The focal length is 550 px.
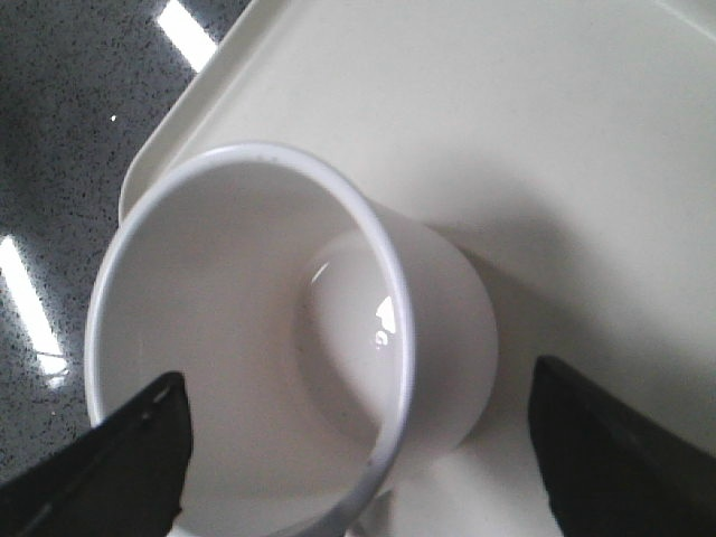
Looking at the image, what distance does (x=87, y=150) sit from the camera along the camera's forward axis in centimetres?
30.9

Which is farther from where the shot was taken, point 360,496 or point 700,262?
point 700,262

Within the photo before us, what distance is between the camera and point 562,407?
9.9cm

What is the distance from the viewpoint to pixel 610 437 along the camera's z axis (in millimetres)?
83

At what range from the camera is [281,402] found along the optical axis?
196 millimetres

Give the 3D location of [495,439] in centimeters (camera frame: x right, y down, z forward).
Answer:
(4.6, 6.0, 18.2)

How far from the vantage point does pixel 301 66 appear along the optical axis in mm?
241

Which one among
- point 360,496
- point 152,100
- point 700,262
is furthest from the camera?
point 152,100

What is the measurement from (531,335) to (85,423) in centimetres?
22.7

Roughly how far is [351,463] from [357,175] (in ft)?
0.352

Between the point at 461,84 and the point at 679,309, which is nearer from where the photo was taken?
the point at 679,309

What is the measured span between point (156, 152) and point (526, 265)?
18.1 cm

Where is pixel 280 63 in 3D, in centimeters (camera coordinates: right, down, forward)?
(-3.3, -8.6, 24.7)

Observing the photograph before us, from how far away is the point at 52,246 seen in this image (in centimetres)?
31.4

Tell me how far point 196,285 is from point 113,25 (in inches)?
8.48

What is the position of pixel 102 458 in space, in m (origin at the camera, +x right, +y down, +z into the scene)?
(-0.037, 0.029, 0.081)

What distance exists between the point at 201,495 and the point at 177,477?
1.74 inches

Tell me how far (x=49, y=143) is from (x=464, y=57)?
253mm

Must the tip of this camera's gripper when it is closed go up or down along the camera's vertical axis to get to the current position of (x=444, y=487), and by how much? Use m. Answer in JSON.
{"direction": "down", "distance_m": 0.046}

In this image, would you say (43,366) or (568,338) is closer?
(568,338)

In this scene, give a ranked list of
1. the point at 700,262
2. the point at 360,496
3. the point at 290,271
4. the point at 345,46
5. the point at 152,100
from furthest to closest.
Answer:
1. the point at 152,100
2. the point at 345,46
3. the point at 290,271
4. the point at 700,262
5. the point at 360,496

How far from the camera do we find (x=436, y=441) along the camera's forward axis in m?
0.142

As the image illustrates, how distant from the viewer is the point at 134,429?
0.294 ft

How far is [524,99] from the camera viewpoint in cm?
19.1

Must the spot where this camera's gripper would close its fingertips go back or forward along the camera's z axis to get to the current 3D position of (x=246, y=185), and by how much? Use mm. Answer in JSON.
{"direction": "forward", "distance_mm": 32}

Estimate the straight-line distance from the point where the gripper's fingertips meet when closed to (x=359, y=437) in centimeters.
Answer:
8.7

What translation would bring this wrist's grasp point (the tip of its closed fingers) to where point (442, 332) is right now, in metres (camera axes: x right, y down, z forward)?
(0.017, -0.015, 0.007)
